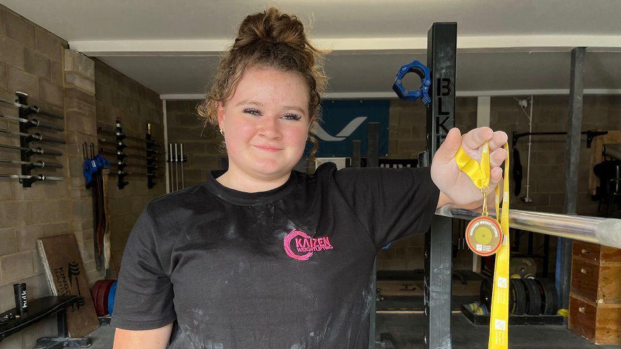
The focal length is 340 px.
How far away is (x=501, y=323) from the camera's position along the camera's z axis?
0.61 m

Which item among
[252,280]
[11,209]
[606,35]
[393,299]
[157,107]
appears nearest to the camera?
[252,280]

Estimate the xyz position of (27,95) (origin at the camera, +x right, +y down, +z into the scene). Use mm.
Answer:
(-2268, -632, 2729)

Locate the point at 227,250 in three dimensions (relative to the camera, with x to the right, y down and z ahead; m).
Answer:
(-0.19, 0.17, 0.79)

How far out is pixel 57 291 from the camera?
2.89 meters

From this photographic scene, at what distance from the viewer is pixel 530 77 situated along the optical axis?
469 centimetres

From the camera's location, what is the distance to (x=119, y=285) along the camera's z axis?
32.4 inches

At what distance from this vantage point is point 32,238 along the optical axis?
277 centimetres

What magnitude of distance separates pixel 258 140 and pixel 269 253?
270 millimetres

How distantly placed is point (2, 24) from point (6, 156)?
0.97 m

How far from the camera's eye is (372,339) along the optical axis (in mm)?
2529

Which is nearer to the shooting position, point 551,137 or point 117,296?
point 117,296

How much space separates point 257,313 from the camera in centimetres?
76

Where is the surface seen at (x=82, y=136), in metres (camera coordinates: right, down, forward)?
(-2.24, -0.37, 3.33)

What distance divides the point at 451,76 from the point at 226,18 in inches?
92.8

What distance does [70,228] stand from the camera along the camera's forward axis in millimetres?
3225

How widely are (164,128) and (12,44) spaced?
9.97 ft

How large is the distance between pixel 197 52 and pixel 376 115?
3.14 m

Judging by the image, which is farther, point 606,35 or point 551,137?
point 551,137

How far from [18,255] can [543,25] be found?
4811 millimetres

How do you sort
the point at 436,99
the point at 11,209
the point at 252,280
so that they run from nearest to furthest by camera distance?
the point at 252,280
the point at 436,99
the point at 11,209

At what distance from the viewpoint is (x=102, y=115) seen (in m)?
3.88

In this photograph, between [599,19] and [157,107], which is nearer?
[599,19]
